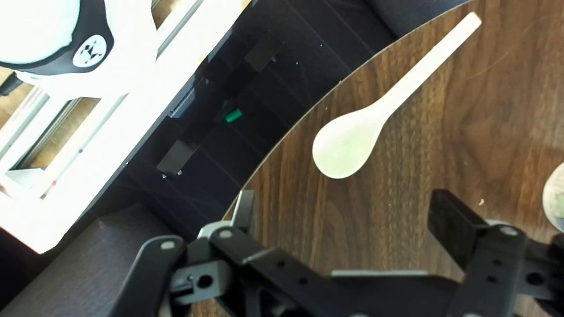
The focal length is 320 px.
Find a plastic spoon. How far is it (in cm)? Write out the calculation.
Location: (346, 147)
Edge pixels: (317, 168), (481, 23)
Size in pixels = √((481 - 317)² + (168 - 23)²) = 219 px
Actual size ≈ 15.1 cm
Distance from the camera = focal length · actual size / size in pixels = 320 · 15.1 / 219 = 22.1 cm
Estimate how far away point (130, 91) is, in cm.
42.5
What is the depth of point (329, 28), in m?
1.294
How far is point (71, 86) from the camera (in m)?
0.368
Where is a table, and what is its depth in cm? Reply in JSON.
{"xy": [498, 123], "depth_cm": 23.1}
